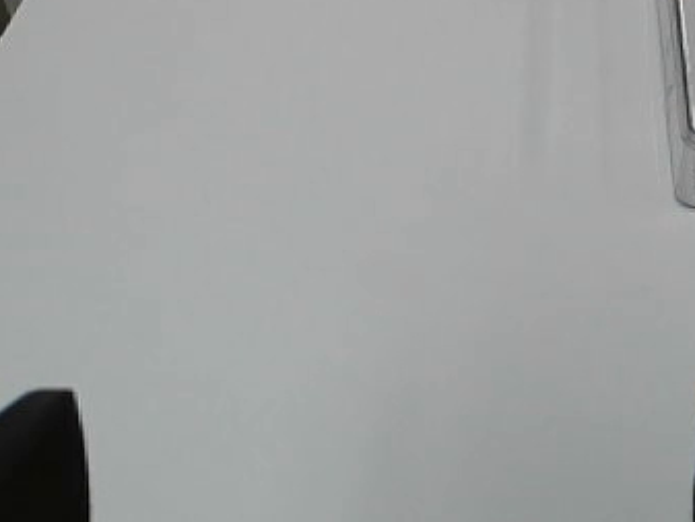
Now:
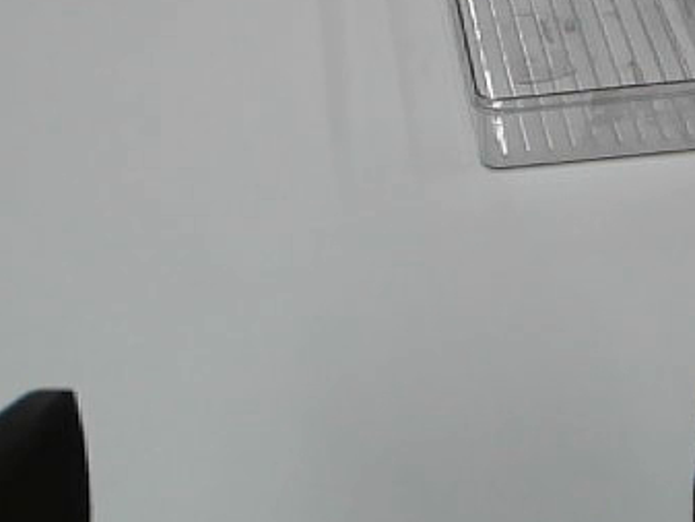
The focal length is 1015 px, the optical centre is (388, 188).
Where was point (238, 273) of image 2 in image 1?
[415, 264]
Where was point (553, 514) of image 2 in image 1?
out of view
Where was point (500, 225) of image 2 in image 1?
[685, 265]
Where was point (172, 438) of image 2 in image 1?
[332, 412]
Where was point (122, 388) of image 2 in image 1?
[291, 354]
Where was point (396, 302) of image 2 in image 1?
[569, 322]
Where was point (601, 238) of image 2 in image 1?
out of view
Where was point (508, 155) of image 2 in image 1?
out of view
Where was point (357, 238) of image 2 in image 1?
[537, 251]
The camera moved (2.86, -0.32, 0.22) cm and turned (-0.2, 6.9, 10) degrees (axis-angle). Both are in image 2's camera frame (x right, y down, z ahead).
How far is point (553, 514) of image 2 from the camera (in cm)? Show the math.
Same point in image 1: out of view, so can't triangulate
Depth ~ 36.6 cm
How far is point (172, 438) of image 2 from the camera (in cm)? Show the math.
Same point in image 1: (332, 412)
Lens distortion: small
Corrected for the turn = (332, 412) rotated by (0.2, -6.9, -10) degrees = (249, 428)
Disparity in x = 249 - 172 = 77 px
Pixels from centre = 249 - 388 = -139 px
Depth = (focal length * move right - pixels from centre * move ahead) / disparity = (1015 * 2.86 - (-139) * 0.22) / 77 = (2902.9 - (-30.58)) / 77 = 2933.48 / 77 = 38.1 cm
